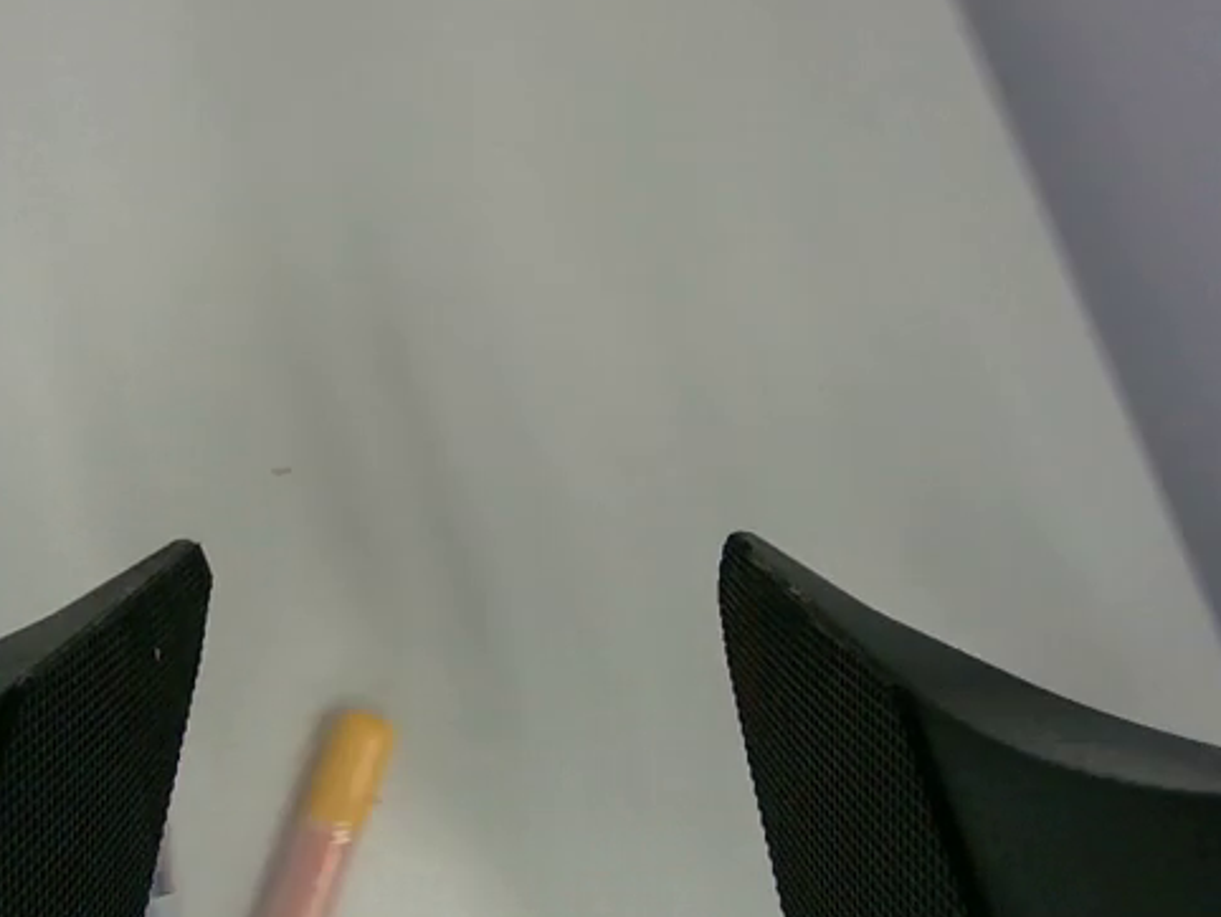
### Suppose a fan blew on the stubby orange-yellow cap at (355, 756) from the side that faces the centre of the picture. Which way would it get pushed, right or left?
Left

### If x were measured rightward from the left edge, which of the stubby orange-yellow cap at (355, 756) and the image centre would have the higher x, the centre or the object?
The centre

